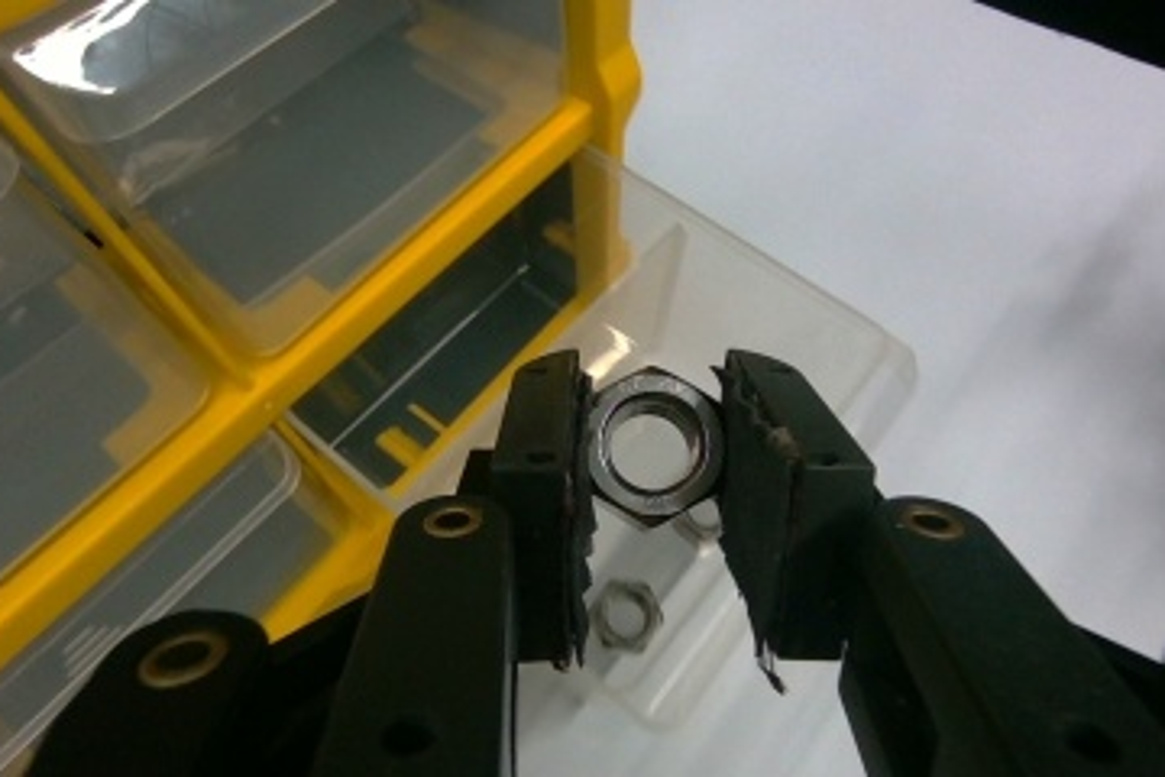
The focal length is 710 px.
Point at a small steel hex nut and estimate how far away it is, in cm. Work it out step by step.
Position in the image: (655, 396)
Opposite edges: (617, 382), (688, 505)
Apparent span = √((688 - 617)² + (505 - 382)²) = 142 px
Physical span ≈ 1.8 cm
Distance from the camera = focal length × physical span / apparent span = 710 × 1.8 / 142 = 9.0 cm
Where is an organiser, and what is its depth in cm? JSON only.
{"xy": [50, 383], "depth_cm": 12.6}
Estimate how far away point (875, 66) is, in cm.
38.6
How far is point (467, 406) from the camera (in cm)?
26.5
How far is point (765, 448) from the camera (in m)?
0.079
